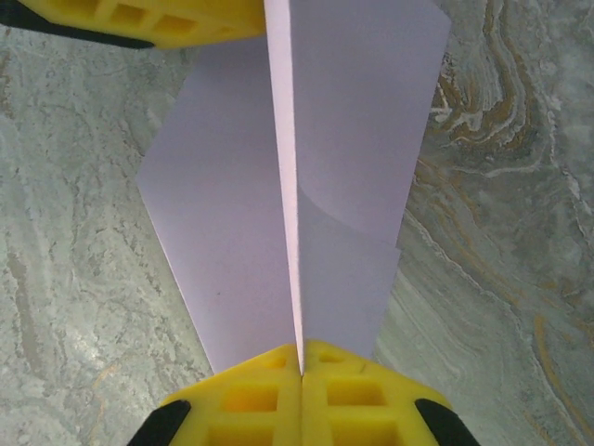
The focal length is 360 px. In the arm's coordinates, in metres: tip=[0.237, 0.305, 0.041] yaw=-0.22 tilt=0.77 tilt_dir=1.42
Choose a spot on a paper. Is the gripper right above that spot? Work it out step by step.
Paper: pixel (277, 223)
Where the gripper would land: (307, 357)
Error right in the picture ≈ -0.008 m
Error up in the picture ≈ 0.041 m
Picture right, in the arm's axes = (cos(yaw), sin(yaw)) = (cos(-0.22), sin(-0.22)) = (0.976, -0.218)
Picture up, in the arm's axes = (-sin(yaw), cos(yaw)) = (0.218, 0.976)
Move = error right × picture right + error up × picture up = -0.008 × (0.976, -0.218) + 0.041 × (0.218, 0.976) = (0.001, 0.042) m
Target = tip + move = (0.237, 0.305) + (0.001, 0.042) = (0.238, 0.347) m
Length of the move = √(0.001² + 0.042²) = 0.042 m
Lined up (within 0.02 m)? 0.042 ≥ 0.02, so no
